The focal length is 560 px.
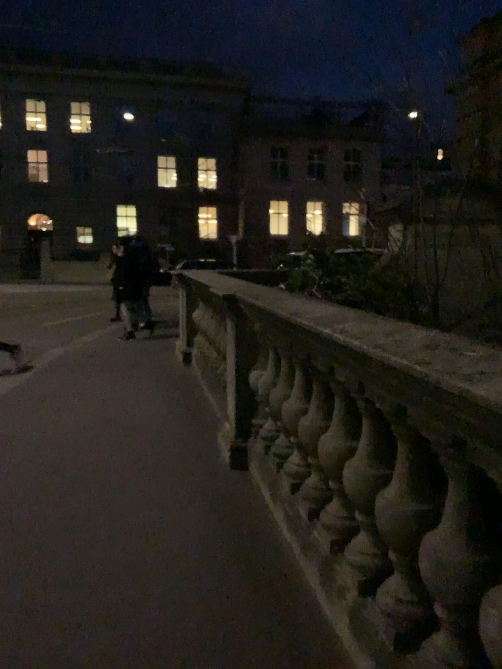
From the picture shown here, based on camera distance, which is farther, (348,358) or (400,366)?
(348,358)

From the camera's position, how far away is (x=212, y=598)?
207cm

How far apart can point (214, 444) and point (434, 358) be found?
267cm

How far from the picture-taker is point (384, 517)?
5.13 ft

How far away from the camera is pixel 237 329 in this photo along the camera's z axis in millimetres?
3508

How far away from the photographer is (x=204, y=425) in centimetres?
405

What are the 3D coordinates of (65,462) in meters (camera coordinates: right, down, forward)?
(-1.12, 0.82, 3.41)

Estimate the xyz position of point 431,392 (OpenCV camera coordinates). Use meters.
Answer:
(0.38, 0.14, 1.17)

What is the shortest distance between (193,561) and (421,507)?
1158 mm

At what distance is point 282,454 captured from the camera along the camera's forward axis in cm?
275

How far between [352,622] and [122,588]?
89cm

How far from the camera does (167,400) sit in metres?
4.72

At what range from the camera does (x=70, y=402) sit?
4.71 m

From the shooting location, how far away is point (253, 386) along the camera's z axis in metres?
3.33

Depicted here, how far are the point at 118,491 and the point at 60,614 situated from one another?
3.28 ft

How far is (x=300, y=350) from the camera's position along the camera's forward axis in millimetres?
2375

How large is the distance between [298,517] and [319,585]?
0.38 m

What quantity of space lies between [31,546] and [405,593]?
1.67 m

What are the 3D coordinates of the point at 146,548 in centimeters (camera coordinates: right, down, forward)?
(-45, 95, 241)
